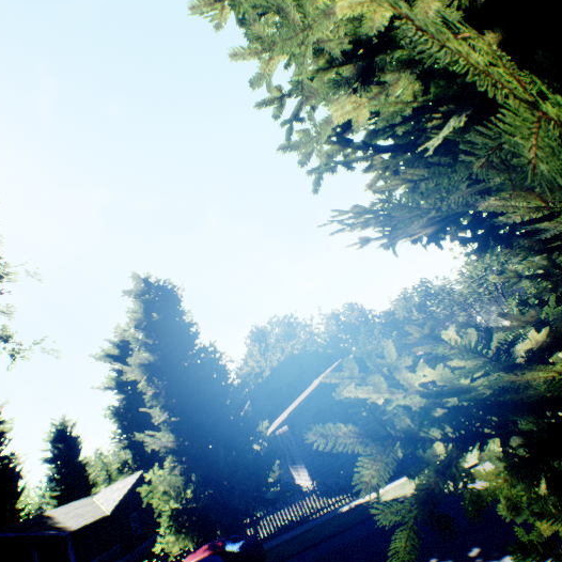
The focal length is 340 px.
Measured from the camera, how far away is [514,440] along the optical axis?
98.3 inches

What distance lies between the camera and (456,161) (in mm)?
2981

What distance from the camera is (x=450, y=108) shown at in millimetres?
3396

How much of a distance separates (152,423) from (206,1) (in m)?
44.1

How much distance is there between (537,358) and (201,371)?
16938 millimetres

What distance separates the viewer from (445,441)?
6.75ft

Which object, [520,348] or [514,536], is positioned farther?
[514,536]

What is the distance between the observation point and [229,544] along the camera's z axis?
12.3 metres

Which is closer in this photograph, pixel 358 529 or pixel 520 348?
pixel 520 348

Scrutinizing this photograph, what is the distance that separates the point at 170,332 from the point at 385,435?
17907 mm

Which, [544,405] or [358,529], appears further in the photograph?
[358,529]

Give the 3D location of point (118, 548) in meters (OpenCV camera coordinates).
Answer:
(-12.75, 20.99, 25.76)

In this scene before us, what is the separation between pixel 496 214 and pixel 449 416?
207 cm

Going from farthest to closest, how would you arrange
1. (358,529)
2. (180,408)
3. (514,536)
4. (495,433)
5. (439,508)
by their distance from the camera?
(180,408)
(358,529)
(439,508)
(514,536)
(495,433)

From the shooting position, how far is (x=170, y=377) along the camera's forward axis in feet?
63.0

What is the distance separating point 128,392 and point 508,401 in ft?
156

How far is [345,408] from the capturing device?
21609mm

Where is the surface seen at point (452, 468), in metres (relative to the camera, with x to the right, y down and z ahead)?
(1.02, 1.12, 1.99)

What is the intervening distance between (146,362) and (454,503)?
15.9 m

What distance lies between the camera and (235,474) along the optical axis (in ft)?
53.4

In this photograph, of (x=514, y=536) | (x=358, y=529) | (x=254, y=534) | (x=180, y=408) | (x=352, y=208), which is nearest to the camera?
(x=352, y=208)

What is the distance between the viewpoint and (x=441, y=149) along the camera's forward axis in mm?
3430

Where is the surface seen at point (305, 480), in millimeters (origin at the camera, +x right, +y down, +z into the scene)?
(1468, 12360, 20572)
